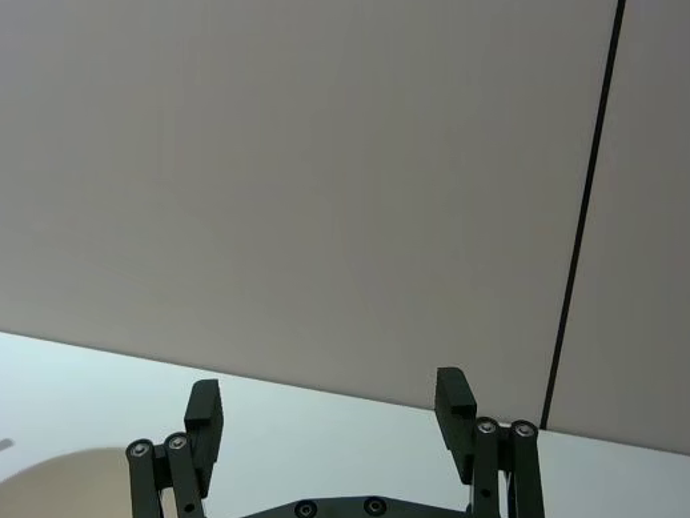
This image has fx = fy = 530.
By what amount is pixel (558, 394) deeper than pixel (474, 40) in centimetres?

About 10.3 centimeters further away.

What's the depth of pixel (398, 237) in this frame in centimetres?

38.8 centimeters from the camera.

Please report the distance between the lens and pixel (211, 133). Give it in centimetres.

Somewhere near 38.7 centimeters.

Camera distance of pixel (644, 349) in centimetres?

Maybe 39.2 centimeters.

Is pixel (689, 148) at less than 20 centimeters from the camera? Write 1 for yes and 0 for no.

0

